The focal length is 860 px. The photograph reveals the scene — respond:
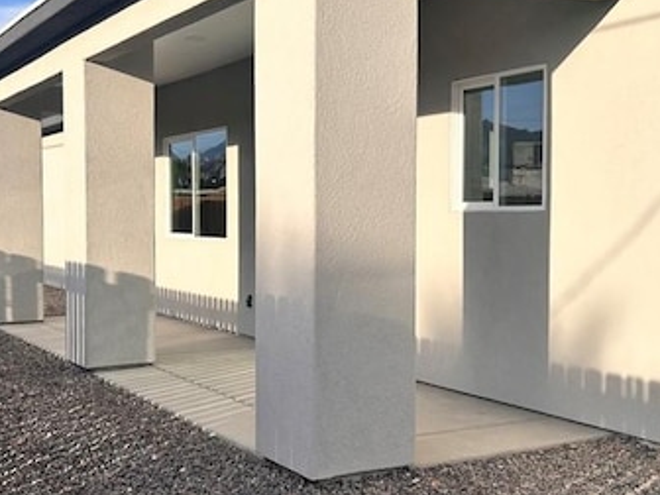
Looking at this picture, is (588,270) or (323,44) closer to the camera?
(323,44)

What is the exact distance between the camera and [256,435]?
18.1 feet

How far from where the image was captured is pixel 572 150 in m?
6.30

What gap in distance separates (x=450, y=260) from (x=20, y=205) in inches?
268

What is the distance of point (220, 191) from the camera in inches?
434

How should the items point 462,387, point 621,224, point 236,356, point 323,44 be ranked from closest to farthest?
point 323,44 → point 621,224 → point 462,387 → point 236,356

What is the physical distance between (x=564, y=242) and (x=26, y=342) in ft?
21.7

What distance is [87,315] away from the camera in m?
8.26

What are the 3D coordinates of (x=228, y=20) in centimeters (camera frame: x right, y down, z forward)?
(-91, -204, 773)

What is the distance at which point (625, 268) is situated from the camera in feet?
19.5

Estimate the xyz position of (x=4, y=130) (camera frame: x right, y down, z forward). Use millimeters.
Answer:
(-4451, -1600, 11569)

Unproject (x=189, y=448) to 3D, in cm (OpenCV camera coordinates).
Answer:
(-94, 134, 567)

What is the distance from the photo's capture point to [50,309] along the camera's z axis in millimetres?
13380

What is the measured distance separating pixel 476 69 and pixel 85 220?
3.85m

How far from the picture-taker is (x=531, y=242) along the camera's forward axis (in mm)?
6667

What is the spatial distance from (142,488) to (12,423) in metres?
1.93

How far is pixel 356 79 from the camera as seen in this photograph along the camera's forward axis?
489 cm

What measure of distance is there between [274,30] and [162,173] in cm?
806

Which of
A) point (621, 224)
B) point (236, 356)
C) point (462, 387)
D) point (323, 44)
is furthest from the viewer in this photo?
point (236, 356)

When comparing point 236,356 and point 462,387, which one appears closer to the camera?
point 462,387

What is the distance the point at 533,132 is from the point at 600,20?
39.1 inches

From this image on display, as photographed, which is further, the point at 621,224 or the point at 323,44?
the point at 621,224

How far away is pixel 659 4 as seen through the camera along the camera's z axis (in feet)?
18.6
